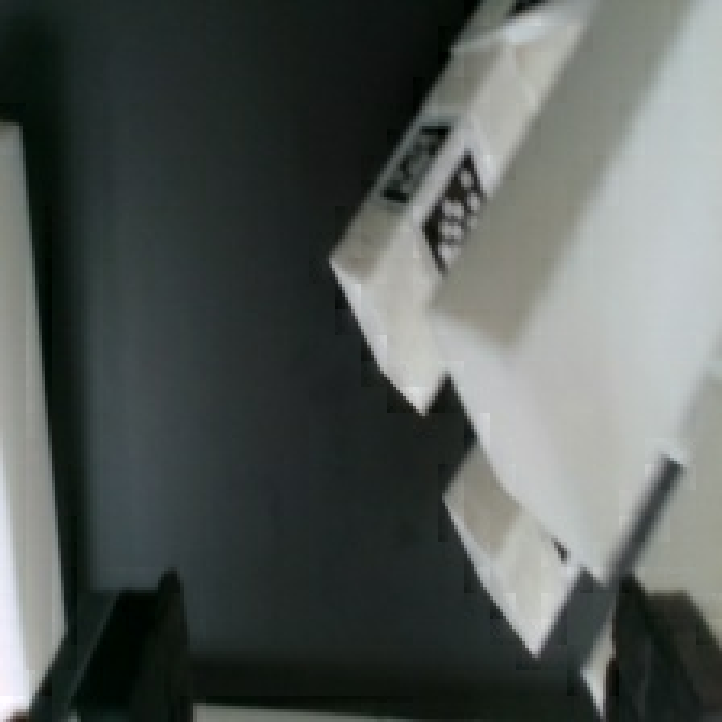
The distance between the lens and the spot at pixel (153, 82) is 186 mm.
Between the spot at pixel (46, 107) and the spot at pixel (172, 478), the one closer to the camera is the spot at pixel (46, 107).
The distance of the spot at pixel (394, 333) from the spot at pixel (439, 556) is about 102 mm.
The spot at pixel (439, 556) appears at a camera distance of 241 mm.
